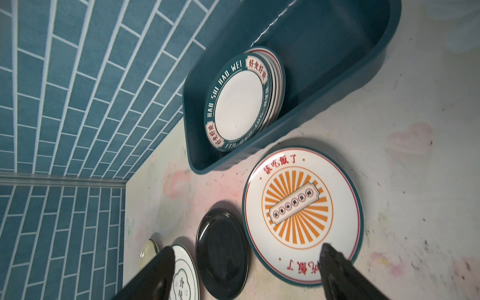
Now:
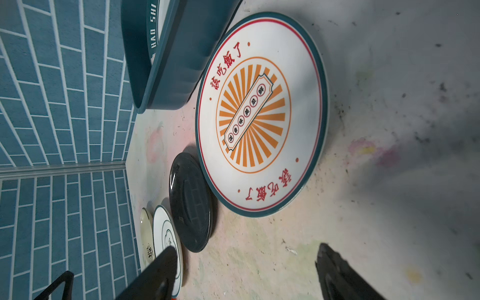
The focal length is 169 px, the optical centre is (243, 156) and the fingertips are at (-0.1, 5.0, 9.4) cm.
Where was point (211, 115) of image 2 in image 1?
[258, 189]
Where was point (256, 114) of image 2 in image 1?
[303, 208]
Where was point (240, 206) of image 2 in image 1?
[282, 272]
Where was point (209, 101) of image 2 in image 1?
[259, 179]
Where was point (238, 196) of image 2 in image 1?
[279, 263]
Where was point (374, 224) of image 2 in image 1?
out of view
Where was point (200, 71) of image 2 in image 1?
[252, 153]
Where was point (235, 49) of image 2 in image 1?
[291, 157]
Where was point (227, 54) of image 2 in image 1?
[283, 156]
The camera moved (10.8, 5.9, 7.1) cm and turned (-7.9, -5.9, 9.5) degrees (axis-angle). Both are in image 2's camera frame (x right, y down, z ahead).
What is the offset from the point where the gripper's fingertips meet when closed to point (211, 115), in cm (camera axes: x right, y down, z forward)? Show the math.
Same point in image 1: (258, 189)
Lens distortion: small
Corrected for the turn = (258, 189) rotated by (7.9, 5.9, -9.5) degrees = (279, 161)
Disparity in x = 279 - 211 = 68 px
Pixels from centre = 279 - 243 = 36 px
Depth = (focal length * move right - pixels from centre * move ahead) / disparity = (169 * 10.8 - 36 * 7.1) / 68 = (1825.2 - 255.6) / 68 = 1569.6 / 68 = 23.1 cm
Right of the camera: about -4.4 cm
Down from the camera: about -5.3 cm
Offset = (right, down, depth) - fingertips = (-4.4, -5.3, 23.1) - (-0.1, 5.0, 9.4) = (-4.3, -10.3, 13.7) cm
Between the fingers? no
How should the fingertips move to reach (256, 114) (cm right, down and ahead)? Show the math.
Same point in image 1: (303, 208)
Lens distortion: small
Corrected for the turn = (303, 208) rotated by (7.9, 5.9, -9.5) degrees = (327, 173)
Disparity in x = 327 - 256 = 71 px
Pixels from centre = 327 - 243 = 84 px
Depth = (focal length * move right - pixels from centre * move ahead) / disparity = (169 * 10.8 - 84 * 7.1) / 71 = (1825.2 - 596.4) / 71 = 1228.8 / 71 = 17.3 cm
Right of the camera: about 1.4 cm
Down from the camera: about -4.0 cm
Offset = (right, down, depth) - fingertips = (1.4, -4.0, 17.3) - (-0.1, 5.0, 9.4) = (1.5, -9.0, 7.9) cm
Between the fingers? no
